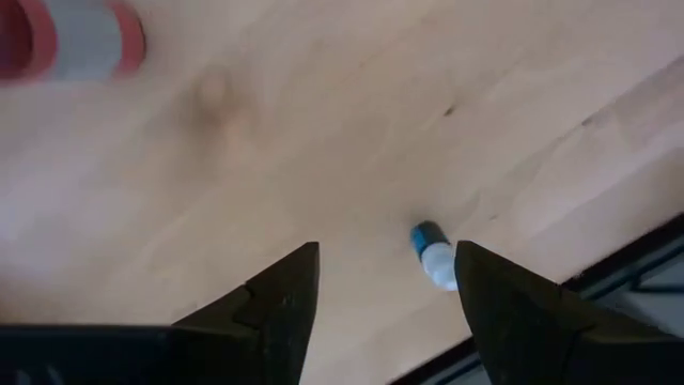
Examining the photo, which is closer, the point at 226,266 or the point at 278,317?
the point at 278,317

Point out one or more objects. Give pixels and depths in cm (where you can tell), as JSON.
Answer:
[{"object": "small blue-capped bottle", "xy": [434, 257]}, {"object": "worktop", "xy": [320, 139], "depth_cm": 18.8}]

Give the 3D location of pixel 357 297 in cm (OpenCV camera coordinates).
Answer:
(0.8, 6.7, 22.9)

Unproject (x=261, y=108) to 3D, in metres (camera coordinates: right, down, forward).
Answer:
(-0.043, -0.045, 0.178)

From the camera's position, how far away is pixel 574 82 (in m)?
0.193

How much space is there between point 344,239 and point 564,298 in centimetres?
15.1

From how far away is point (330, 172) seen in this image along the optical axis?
0.195 meters

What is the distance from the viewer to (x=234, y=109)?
17.7 cm

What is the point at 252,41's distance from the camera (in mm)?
166

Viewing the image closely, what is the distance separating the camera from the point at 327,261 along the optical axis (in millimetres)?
216

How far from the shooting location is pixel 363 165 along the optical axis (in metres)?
0.196

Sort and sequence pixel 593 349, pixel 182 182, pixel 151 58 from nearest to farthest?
pixel 593 349
pixel 151 58
pixel 182 182

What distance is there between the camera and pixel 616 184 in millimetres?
220

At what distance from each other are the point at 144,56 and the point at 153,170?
2.26 inches

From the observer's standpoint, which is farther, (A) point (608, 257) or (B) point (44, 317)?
(A) point (608, 257)

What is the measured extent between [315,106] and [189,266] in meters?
0.122

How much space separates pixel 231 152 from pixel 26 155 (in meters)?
0.102

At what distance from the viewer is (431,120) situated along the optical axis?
191 millimetres
